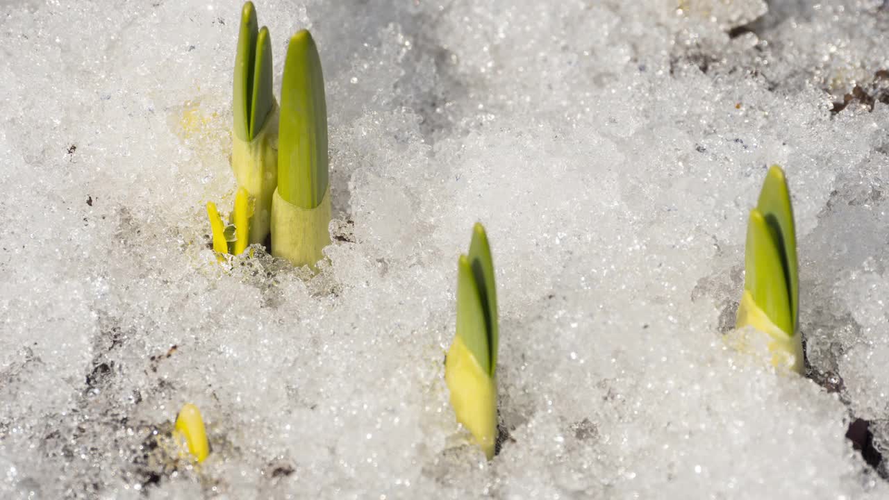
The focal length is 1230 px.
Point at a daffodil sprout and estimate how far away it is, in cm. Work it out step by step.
Pixel: (301, 159)
Opposite edges: (300, 264), (303, 29)
Size in pixels = √((303 − 300)² + (264 − 29)²) = 235 px
Physical size ≈ 6.2 cm
Depth = focal length × physical size ÷ size in pixels = 1230 × 6.2 ÷ 235 = 32.5 cm
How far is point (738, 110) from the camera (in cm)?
40.9
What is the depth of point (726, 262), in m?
0.356
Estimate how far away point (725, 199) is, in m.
0.362
